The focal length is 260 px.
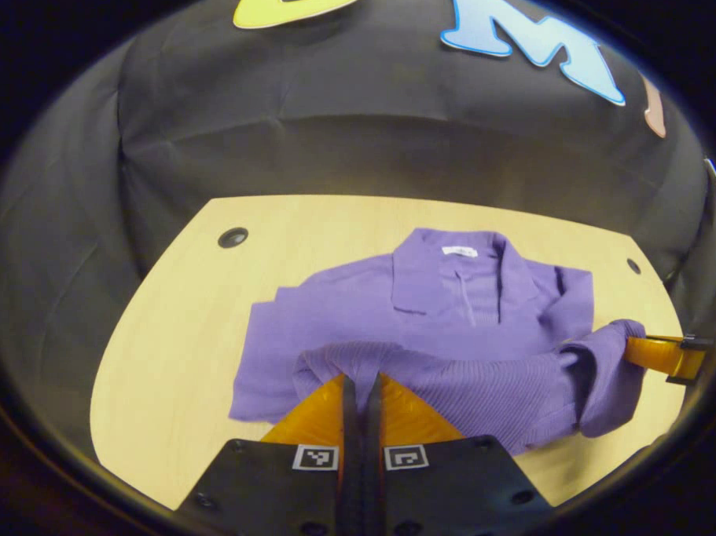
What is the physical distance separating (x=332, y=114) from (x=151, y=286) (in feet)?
1.563

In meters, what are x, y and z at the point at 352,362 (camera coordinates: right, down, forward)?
(-0.004, 0.069, 0.150)

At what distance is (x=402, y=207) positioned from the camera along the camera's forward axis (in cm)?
46.5

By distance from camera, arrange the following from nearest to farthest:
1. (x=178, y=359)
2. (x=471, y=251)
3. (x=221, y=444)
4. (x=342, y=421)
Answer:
(x=342, y=421), (x=221, y=444), (x=178, y=359), (x=471, y=251)

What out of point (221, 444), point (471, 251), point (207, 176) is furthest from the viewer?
point (207, 176)

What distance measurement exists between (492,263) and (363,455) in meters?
0.337

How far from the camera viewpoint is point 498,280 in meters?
0.306

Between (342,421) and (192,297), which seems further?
(192,297)

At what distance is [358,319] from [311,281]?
85mm

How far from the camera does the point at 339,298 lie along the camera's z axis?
29.0cm

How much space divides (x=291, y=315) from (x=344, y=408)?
0.185 meters

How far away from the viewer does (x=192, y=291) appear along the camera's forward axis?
32.6 centimetres

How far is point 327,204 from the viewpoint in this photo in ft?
1.602

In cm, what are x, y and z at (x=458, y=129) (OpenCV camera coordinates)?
(17.4, -27.7, 35.1)

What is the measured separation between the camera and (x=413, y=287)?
301 millimetres

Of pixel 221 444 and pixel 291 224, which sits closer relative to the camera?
pixel 221 444

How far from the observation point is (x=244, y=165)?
50.5 centimetres

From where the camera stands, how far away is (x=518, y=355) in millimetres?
220

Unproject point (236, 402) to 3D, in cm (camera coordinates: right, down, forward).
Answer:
(-11.9, 14.9, 19.1)

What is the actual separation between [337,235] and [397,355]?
0.957ft

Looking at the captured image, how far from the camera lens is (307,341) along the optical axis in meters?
0.246

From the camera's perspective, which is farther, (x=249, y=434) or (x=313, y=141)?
(x=313, y=141)

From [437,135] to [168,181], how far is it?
73.8cm
